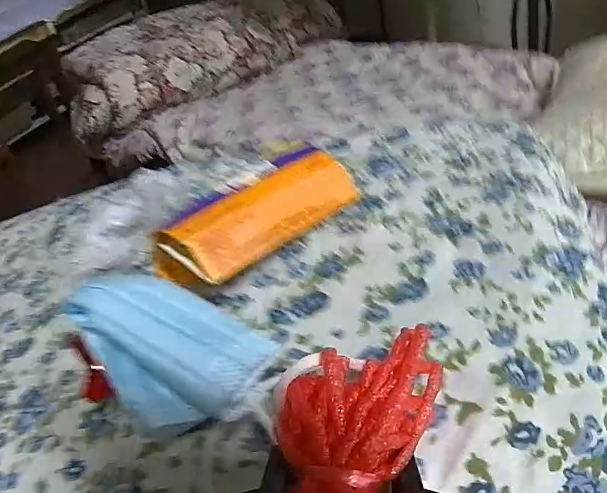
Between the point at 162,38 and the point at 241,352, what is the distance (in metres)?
1.29

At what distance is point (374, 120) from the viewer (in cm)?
79.4

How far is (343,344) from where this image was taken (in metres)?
0.17

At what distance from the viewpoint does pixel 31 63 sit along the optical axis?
1.55 meters

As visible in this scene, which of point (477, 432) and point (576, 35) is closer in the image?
point (477, 432)

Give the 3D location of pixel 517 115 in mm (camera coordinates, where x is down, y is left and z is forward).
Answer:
(-259, -381, 763)

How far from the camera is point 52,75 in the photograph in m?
1.63

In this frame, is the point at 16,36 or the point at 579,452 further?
the point at 16,36

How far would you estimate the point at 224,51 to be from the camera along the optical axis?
1.20 meters

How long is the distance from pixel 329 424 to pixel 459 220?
146 millimetres

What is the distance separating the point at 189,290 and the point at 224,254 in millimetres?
41

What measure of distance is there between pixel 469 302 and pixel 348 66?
113.5 centimetres

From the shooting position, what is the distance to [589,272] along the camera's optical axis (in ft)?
0.56

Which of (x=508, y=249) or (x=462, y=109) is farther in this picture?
(x=462, y=109)

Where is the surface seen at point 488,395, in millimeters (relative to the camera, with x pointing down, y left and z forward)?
(48, -62, 138)

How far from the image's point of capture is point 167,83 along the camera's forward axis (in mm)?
1122

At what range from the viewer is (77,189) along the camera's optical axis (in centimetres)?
179.4

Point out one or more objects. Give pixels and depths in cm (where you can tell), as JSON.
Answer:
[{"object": "orange box", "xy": [259, 218], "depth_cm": 20.7}, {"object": "red mesh net bag", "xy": [356, 434]}, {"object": "blue face mask", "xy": [170, 352], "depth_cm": 13.0}]
